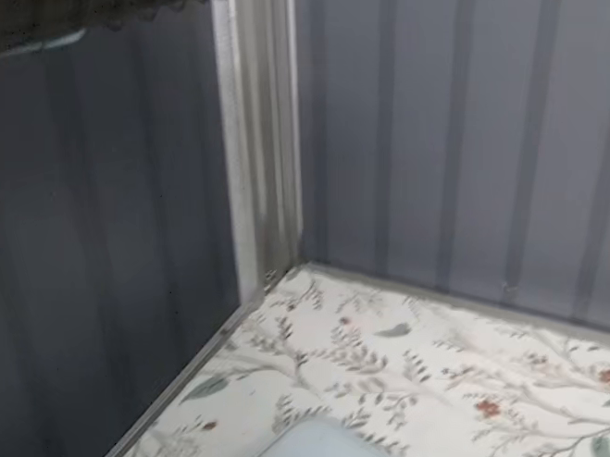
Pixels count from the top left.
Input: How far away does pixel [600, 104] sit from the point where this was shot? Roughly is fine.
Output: Somewhere near 40 cm.
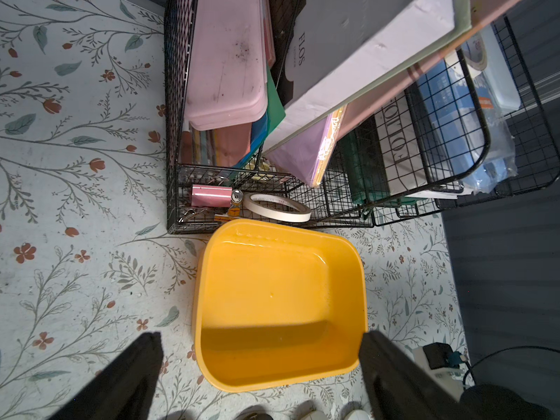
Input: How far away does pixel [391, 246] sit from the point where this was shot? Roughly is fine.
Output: Somewhere near 52 cm.
